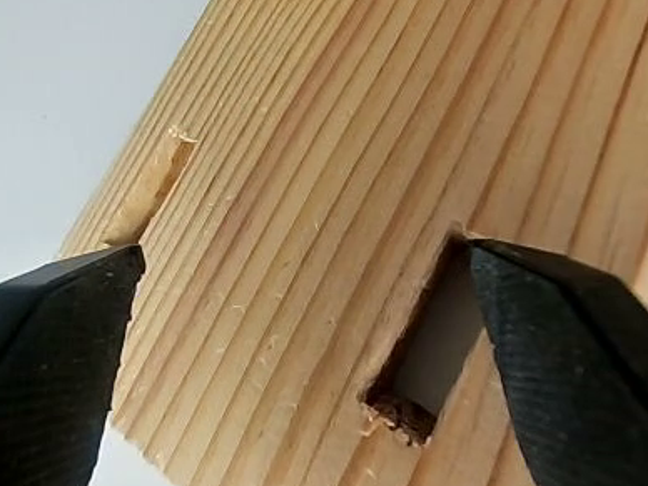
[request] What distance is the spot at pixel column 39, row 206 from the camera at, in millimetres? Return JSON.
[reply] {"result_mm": 195}
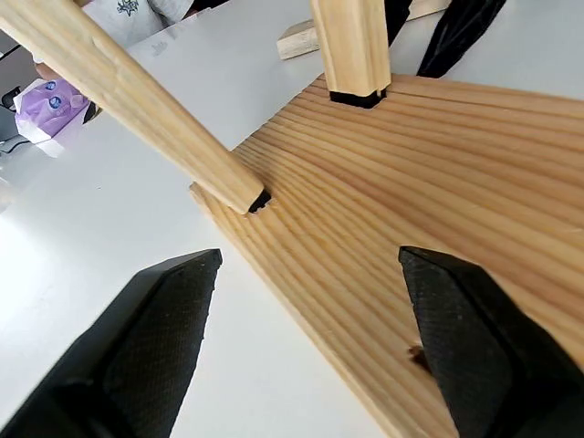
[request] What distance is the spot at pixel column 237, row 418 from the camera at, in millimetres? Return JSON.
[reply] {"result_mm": 116}
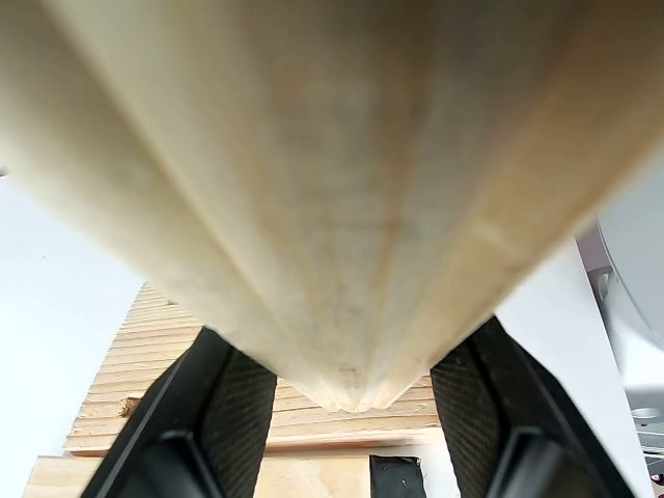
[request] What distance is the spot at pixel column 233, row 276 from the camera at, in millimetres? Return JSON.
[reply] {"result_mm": 63}
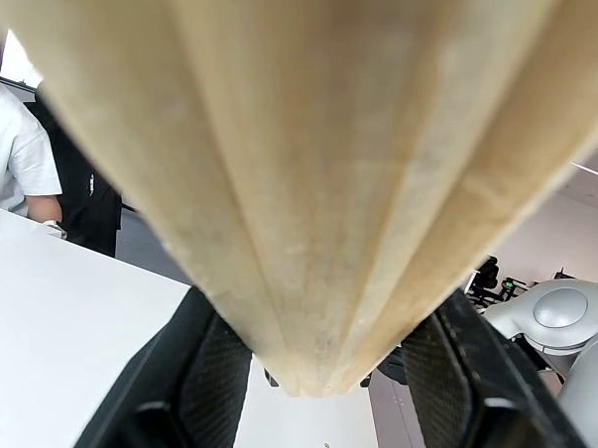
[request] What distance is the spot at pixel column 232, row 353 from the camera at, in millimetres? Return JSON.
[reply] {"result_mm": 67}
